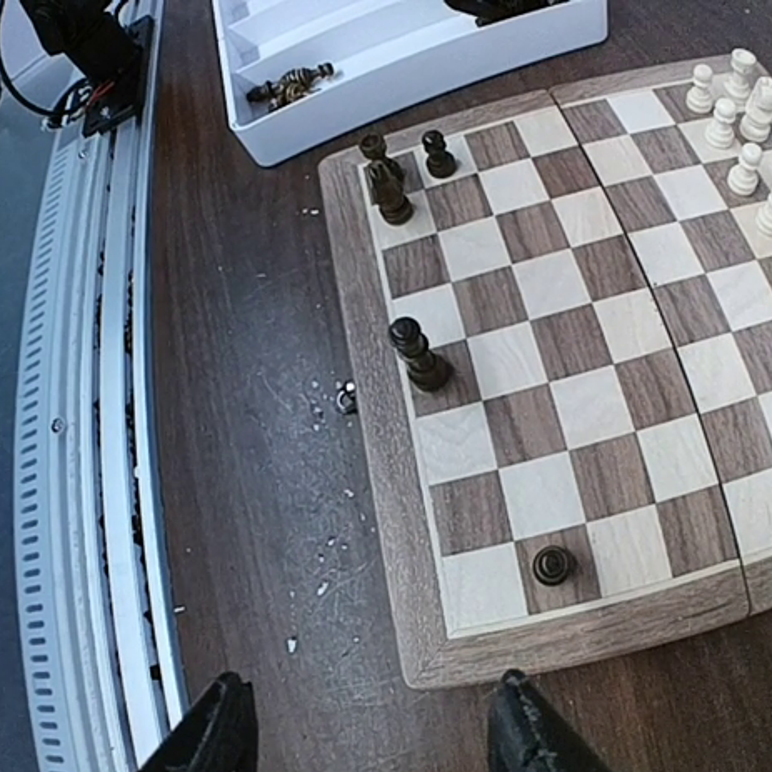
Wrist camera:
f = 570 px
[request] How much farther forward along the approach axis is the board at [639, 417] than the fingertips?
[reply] It's 5.1 inches.
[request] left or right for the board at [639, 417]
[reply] For the board at [639, 417], it's right.
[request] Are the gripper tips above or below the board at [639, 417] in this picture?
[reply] The gripper tips appear below the board at [639, 417] in the picture.
